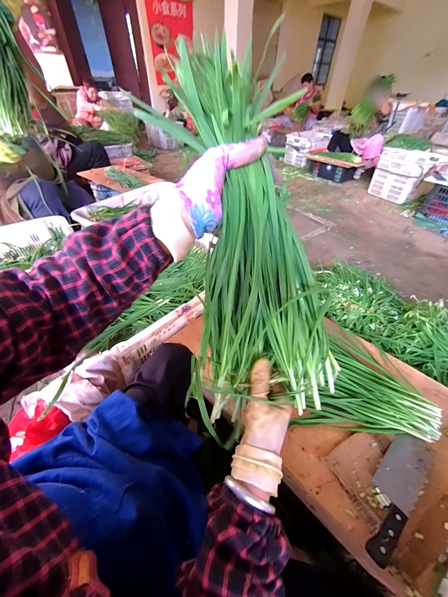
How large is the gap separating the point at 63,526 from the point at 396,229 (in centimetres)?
211.2

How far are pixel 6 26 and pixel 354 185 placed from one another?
8.160 feet

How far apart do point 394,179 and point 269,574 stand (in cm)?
244.3

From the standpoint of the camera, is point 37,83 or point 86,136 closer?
point 37,83

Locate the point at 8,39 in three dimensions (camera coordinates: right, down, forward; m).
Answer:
(-0.611, -0.734, 0.633)

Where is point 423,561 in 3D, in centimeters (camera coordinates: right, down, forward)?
(33.1, 43.7, 37.1)

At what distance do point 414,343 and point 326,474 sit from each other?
53.1 cm

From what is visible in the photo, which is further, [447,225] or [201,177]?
[447,225]

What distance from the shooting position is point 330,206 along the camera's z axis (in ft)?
6.08

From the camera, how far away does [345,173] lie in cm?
220.7

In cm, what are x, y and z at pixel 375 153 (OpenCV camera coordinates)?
(143.5, -137.5, 211.9)

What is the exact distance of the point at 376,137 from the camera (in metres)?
2.10

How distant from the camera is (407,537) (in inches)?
15.44

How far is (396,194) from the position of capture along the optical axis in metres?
1.88

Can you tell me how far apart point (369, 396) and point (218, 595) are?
1.638ft

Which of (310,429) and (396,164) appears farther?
(396,164)

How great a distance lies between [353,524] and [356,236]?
1.61 m

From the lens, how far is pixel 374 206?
186.8 cm

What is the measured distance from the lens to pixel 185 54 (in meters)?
0.23

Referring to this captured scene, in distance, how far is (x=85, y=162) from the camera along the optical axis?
1.59 metres

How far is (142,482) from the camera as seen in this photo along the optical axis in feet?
1.11

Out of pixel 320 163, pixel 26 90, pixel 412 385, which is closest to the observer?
pixel 412 385

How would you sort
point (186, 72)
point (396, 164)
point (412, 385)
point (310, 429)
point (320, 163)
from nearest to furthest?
1. point (186, 72)
2. point (310, 429)
3. point (412, 385)
4. point (396, 164)
5. point (320, 163)
